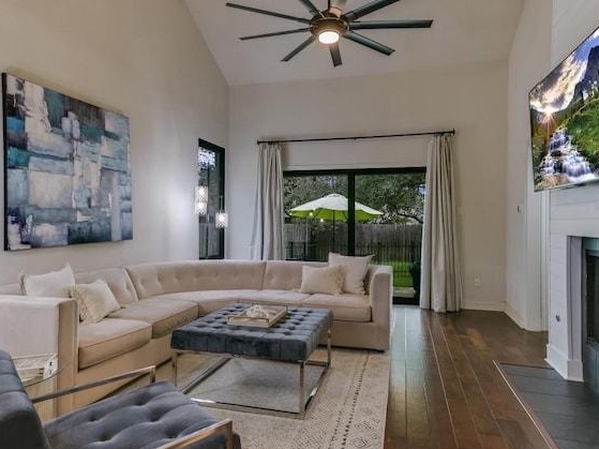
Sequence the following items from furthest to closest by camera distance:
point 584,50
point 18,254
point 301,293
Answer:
point 301,293 → point 18,254 → point 584,50

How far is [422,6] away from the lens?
477 cm

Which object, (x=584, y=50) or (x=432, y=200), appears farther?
(x=432, y=200)

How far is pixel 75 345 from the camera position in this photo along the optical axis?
238 cm

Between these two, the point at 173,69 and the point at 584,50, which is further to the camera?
the point at 173,69

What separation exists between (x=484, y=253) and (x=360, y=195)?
1967mm

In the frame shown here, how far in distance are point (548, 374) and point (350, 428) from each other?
6.18 ft

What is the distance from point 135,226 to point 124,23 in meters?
2.17

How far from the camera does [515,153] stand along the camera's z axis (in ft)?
16.0

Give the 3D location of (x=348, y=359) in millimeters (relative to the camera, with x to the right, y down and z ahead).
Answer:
(447, 1222, 3459)

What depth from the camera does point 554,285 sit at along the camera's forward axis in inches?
131

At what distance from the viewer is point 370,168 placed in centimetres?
584

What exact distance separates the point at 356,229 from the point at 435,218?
121 cm

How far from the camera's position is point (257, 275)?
467 cm

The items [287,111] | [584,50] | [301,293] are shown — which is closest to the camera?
[584,50]

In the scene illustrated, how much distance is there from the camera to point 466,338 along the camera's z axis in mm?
4098

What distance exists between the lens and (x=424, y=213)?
5.47 meters

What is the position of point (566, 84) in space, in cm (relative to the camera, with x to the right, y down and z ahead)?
(195, -103, 278)

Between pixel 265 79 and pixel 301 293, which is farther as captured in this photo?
pixel 265 79

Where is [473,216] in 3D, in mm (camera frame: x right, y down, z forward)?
(2484, -108, 5443)

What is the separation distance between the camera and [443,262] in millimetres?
5312

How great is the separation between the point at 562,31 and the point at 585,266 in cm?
198

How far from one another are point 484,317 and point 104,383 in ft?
15.3
